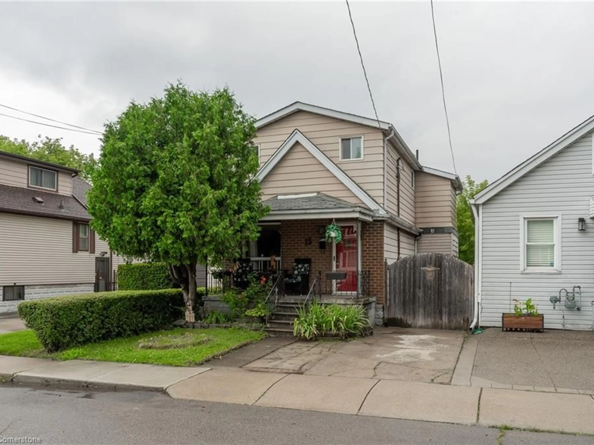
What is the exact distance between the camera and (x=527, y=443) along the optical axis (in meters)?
5.41

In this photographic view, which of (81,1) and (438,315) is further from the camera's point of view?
(438,315)

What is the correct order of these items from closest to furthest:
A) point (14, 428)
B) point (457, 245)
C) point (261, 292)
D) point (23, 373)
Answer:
1. point (14, 428)
2. point (23, 373)
3. point (261, 292)
4. point (457, 245)

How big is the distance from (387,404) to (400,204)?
11335 mm

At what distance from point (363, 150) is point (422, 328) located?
5.77 m

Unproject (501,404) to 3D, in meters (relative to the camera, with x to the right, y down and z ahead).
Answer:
(2.74, 2.43, 6.67)

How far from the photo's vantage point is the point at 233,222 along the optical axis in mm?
12223

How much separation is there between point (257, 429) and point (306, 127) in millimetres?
12359

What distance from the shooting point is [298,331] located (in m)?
11.8

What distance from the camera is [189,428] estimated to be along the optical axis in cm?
588

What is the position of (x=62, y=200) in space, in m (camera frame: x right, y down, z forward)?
(-11.59, -1.09, 24.16)

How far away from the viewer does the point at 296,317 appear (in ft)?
41.8

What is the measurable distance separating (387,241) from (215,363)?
7.69 metres

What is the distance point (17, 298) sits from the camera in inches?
822

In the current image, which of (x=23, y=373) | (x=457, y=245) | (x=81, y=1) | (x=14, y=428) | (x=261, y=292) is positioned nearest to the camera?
(x=14, y=428)

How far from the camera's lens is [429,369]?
28.6ft

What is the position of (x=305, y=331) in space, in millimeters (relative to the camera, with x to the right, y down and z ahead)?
(200, 2583, 11680)

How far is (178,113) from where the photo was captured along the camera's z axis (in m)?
12.2

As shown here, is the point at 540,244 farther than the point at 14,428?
Yes

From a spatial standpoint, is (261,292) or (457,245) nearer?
(261,292)

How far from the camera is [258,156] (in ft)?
54.3

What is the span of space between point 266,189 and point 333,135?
9.46 ft

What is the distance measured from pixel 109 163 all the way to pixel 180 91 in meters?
2.72
